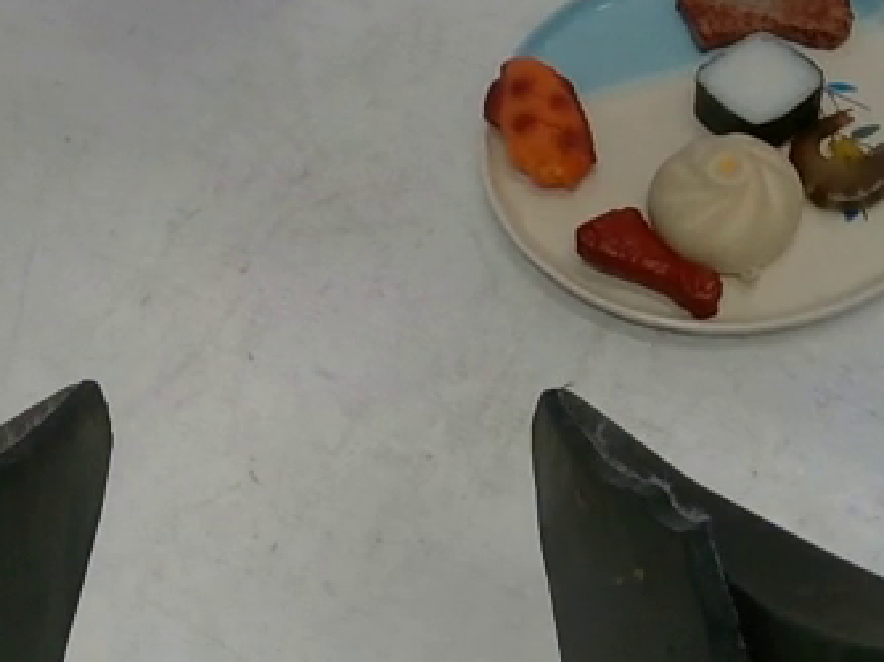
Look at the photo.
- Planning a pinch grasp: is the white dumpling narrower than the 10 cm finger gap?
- yes
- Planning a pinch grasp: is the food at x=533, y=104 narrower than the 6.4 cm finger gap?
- yes
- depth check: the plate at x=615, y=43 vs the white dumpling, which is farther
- the plate
